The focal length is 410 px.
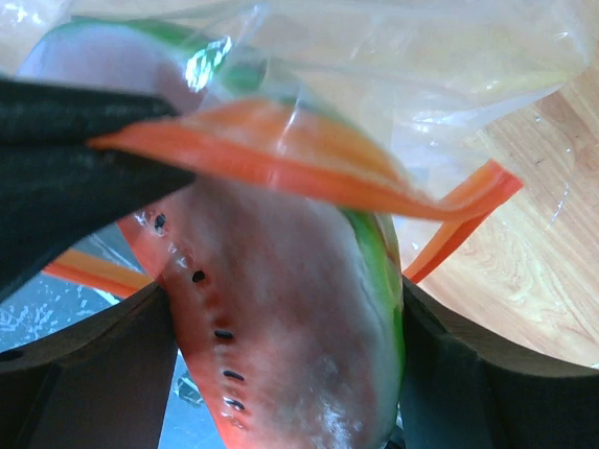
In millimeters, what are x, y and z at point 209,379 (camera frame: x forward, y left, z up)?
(112, 25, -43)

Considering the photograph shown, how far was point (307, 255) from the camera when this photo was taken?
89 millimetres

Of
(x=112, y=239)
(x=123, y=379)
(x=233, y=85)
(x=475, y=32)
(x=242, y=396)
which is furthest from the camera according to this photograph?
(x=112, y=239)

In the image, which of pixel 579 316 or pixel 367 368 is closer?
pixel 367 368

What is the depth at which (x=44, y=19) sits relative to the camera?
0.290m

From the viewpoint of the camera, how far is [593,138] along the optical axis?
250mm

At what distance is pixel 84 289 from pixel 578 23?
46.5 centimetres

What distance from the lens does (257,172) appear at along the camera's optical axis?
7.4 cm

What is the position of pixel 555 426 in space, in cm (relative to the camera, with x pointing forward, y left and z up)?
(3.3, -2.1, -1.7)

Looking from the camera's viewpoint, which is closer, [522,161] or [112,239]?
[522,161]

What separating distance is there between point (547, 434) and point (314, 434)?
83mm

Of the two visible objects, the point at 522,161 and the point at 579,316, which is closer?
the point at 522,161

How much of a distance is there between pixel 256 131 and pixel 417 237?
25.6 centimetres

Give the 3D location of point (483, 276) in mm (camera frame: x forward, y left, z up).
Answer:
(316, -145, -41)

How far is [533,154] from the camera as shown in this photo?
0.860ft

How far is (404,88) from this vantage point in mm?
260

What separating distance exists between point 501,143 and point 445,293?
0.130 m

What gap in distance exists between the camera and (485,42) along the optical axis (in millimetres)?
238

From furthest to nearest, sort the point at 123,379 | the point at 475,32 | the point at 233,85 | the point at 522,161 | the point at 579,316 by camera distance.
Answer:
the point at 579,316 > the point at 522,161 > the point at 475,32 > the point at 233,85 > the point at 123,379

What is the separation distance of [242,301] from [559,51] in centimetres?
24.2

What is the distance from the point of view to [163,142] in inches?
2.77

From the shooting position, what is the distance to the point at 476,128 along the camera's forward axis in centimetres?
26.3

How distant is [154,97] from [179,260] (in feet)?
0.138
